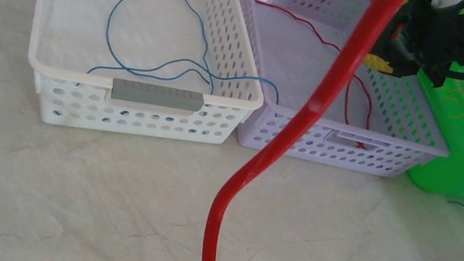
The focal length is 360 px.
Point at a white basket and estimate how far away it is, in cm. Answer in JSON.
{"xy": [141, 116], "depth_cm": 34.3}
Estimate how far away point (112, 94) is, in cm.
29.7
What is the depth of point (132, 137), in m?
0.38
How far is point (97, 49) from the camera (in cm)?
41.2
